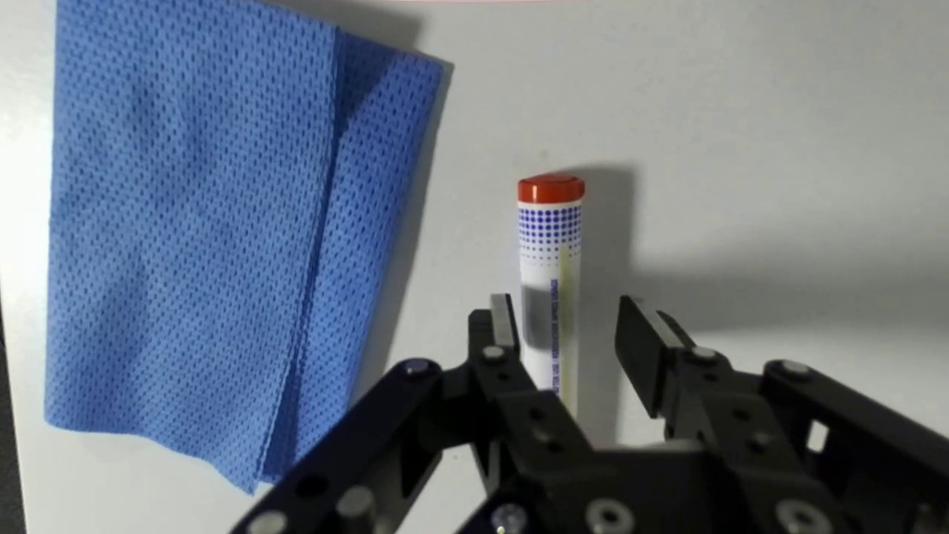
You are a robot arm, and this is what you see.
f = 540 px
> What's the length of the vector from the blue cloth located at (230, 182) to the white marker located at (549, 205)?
Approx. 11.7 cm.
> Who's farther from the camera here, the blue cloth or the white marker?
The blue cloth.
